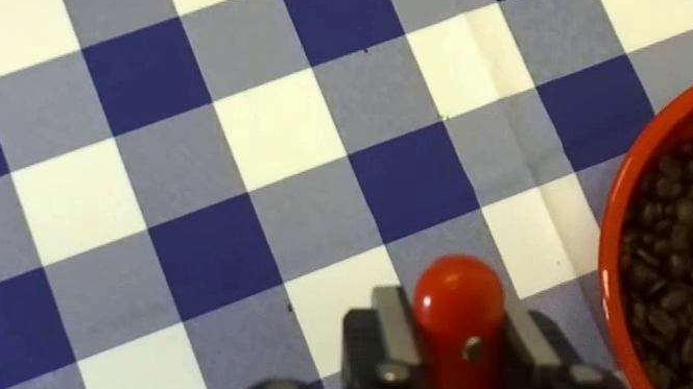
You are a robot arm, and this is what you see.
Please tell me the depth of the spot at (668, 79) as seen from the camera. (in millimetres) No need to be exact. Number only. 347
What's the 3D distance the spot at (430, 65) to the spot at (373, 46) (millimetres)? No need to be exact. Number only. 26
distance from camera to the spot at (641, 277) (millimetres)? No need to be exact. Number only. 296
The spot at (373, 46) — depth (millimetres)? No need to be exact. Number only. 333
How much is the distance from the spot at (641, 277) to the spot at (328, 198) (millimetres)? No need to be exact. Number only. 124
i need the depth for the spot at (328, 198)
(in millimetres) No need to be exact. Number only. 316
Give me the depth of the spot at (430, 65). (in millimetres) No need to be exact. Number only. 334
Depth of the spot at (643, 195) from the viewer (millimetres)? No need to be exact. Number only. 309
